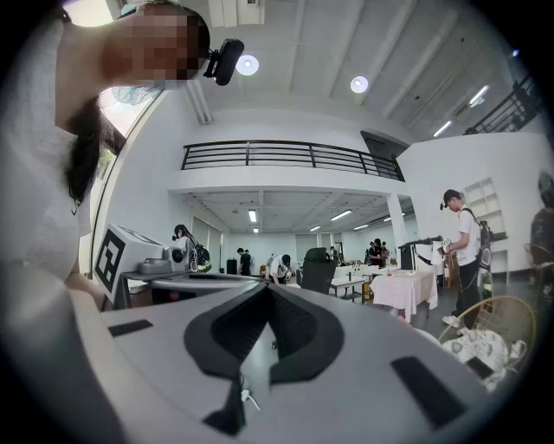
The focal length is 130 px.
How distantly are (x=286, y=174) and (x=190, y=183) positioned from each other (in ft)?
6.723

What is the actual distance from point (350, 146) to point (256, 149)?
2744 mm

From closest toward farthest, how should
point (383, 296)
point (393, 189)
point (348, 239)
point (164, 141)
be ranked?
point (383, 296) < point (164, 141) < point (393, 189) < point (348, 239)

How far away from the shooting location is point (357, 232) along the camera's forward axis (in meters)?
5.660

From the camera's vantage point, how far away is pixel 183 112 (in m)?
2.319

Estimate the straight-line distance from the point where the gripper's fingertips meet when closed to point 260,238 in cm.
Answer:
614.0

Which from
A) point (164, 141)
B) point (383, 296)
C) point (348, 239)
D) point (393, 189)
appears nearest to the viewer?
point (383, 296)

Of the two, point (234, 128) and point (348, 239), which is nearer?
point (234, 128)

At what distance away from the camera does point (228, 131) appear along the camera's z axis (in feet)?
10.022

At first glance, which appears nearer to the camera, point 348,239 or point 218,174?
point 218,174

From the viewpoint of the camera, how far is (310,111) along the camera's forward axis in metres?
3.320

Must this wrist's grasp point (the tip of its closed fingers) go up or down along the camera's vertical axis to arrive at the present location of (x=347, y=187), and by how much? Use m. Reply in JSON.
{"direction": "up", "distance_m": 0.801}

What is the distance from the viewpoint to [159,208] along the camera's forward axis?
2116 mm

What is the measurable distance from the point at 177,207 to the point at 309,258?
3.113 meters

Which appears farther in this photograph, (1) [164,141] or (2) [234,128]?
(2) [234,128]

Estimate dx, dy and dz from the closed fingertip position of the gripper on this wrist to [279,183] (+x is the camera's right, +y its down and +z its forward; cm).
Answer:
(12.6, -80.7, 243.0)

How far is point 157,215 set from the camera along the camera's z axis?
2046 millimetres

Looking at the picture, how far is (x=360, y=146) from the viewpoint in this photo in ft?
10.821

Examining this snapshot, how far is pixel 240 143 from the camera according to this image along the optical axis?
2.907 metres

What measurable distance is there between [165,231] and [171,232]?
224mm

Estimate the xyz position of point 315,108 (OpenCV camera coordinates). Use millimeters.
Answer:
(1328, -3525, 3246)

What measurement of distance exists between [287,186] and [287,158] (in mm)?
913

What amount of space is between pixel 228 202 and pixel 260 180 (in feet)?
5.452

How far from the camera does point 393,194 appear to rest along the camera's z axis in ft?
8.881

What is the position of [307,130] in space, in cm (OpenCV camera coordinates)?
(98.0, -257.3, 320.9)

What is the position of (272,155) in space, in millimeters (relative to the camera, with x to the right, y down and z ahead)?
(-22, -1575, 2943)

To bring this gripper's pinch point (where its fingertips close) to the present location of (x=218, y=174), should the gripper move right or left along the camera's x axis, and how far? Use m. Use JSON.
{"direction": "left", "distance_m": 1.119}
